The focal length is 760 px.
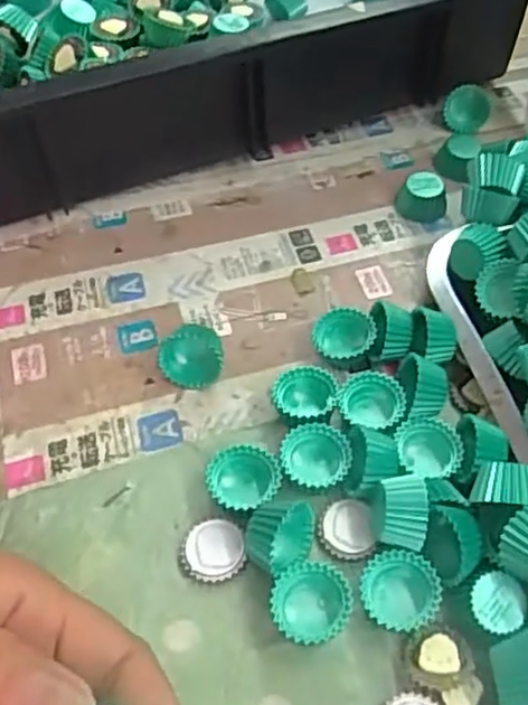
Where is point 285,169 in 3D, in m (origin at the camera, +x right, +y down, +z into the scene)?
(0.015, -0.120, 0.492)

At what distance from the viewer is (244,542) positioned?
330mm

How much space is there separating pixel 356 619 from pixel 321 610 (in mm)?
15

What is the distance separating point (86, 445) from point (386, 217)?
0.724ft

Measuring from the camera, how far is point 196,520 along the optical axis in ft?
1.150

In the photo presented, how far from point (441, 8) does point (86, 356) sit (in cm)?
28.6

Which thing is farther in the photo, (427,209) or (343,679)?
(427,209)

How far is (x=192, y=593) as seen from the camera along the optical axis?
0.331 m

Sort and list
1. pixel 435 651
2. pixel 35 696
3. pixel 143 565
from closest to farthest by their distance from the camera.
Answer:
pixel 35 696 → pixel 435 651 → pixel 143 565

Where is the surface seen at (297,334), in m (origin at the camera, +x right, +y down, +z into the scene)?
(0.019, -0.011, 0.412)

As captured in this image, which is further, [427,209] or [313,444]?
[427,209]

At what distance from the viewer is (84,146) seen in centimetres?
42.0

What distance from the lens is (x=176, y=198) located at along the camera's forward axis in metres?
0.475

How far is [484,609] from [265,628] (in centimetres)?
8.9

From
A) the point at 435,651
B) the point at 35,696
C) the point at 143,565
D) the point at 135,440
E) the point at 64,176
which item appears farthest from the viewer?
the point at 64,176

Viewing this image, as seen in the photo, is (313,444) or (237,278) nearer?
(313,444)

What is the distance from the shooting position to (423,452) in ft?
1.187

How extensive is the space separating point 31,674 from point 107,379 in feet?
0.602

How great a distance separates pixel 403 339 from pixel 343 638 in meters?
0.148

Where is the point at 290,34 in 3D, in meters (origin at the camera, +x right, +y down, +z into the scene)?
(0.015, -0.176, 0.411)

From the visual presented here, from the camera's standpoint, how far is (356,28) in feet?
1.394

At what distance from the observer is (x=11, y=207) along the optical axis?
444 millimetres

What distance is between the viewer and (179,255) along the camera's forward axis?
0.449m
